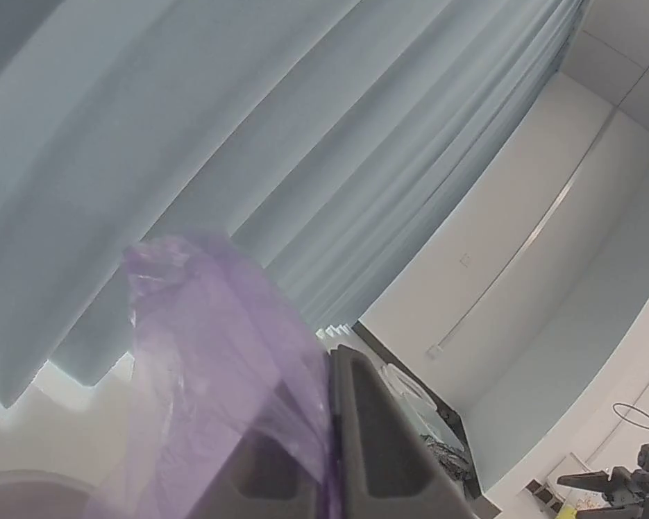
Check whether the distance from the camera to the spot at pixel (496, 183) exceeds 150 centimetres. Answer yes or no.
yes
